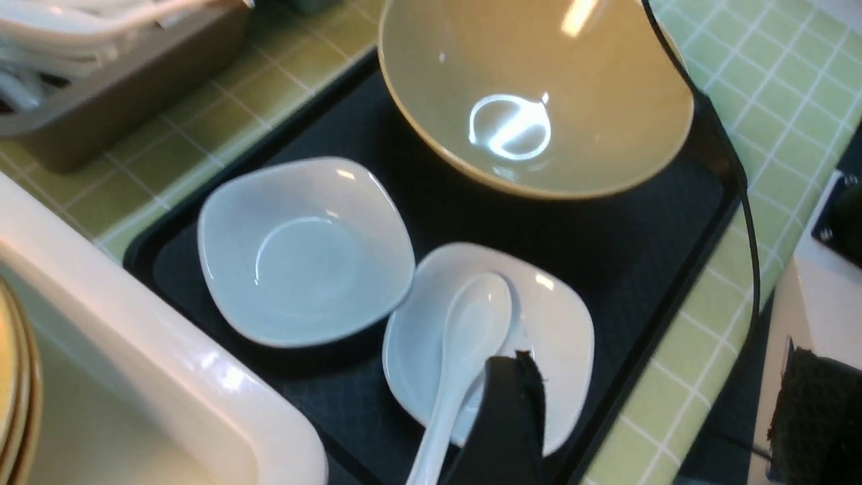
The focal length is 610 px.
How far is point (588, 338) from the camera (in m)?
0.38
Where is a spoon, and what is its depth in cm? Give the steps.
Position in the image: (480, 308)
Edge pixels: (446, 449), (489, 273)
Apparent size = √((489 - 446)² + (449 - 273)²) = 181 px
True size ≈ 11.6 cm
Distance from the camera = focal length × true size / apparent size = 610 × 11.6 / 181 = 39.1 cm
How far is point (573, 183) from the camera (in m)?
0.44
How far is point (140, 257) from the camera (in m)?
0.39
